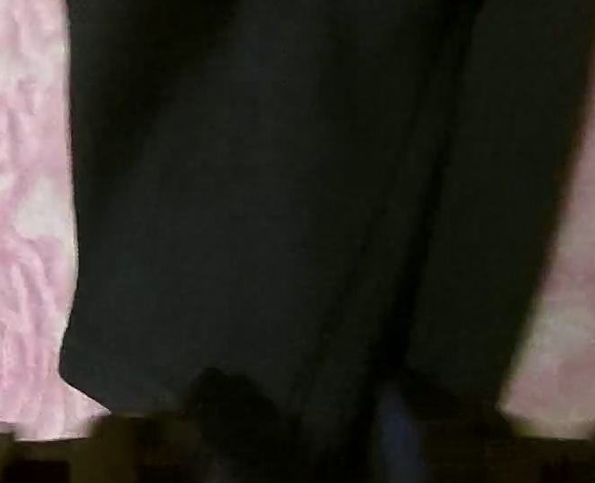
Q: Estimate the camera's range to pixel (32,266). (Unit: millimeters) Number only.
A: 273
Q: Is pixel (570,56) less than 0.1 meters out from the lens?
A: No
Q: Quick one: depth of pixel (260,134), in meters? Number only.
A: 0.182
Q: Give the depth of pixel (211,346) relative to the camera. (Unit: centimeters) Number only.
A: 18.3
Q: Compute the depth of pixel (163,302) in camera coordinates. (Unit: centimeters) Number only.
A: 19.9
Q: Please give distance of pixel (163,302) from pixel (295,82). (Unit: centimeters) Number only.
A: 7.7
